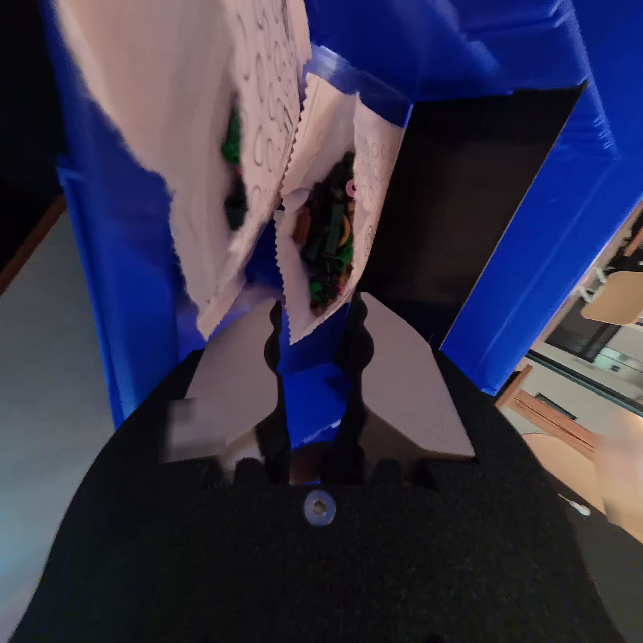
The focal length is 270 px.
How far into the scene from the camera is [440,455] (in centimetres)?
6.2

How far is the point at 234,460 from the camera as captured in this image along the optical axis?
63mm

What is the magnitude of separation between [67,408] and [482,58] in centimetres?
21.7

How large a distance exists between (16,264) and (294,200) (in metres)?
0.10

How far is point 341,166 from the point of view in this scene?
0.364 ft

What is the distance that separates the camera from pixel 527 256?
8.97 inches

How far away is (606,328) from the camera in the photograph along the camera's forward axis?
2.20 metres

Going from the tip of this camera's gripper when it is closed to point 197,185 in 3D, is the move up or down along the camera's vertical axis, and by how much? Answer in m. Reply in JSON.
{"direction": "up", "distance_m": 0.018}

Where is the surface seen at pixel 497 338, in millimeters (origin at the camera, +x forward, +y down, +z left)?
(255, 16, -167)

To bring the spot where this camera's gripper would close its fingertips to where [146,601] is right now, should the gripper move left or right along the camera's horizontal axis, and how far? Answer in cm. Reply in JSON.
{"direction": "left", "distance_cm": 2.4}

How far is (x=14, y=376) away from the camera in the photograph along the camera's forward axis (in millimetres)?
102

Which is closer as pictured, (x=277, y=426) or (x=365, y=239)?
(x=277, y=426)

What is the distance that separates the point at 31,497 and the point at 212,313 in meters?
0.15

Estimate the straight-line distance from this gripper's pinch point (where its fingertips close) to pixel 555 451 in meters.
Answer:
0.44

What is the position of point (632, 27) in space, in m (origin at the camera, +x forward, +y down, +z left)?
(0.073, -0.079, -0.084)

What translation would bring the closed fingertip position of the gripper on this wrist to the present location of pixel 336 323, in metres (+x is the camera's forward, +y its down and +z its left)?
(0.069, 0.012, -0.013)

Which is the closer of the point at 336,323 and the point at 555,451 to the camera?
the point at 336,323

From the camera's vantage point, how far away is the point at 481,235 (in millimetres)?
132

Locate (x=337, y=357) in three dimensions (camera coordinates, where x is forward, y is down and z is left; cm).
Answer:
(22.8, 3.1, -1.3)

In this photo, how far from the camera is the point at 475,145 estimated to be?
5.00 inches

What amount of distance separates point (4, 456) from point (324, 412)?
153mm

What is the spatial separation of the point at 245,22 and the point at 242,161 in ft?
0.07

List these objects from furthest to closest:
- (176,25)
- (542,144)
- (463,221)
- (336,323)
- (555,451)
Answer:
(555,451)
(336,323)
(463,221)
(542,144)
(176,25)

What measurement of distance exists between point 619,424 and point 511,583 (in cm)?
745.6

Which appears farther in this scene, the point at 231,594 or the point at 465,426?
the point at 465,426

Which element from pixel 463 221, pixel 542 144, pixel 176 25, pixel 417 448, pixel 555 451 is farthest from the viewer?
pixel 555 451

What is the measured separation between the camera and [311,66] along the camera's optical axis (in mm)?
108
